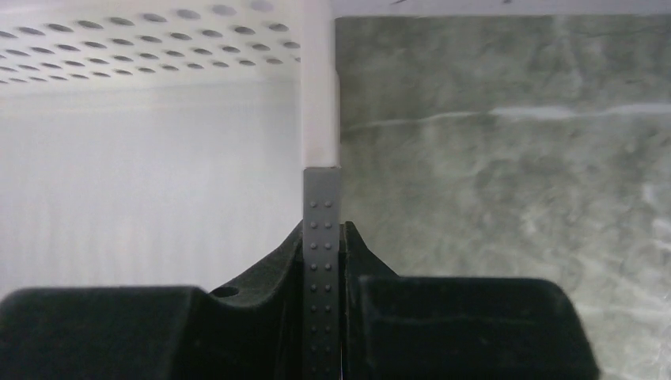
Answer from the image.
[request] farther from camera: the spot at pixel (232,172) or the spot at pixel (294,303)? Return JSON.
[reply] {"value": "spot at pixel (232,172)"}
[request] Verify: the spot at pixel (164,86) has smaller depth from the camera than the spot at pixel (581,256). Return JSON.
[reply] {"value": false}
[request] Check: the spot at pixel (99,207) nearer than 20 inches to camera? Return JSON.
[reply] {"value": true}
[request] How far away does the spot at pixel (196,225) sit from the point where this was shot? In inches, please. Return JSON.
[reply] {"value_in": 8.4}
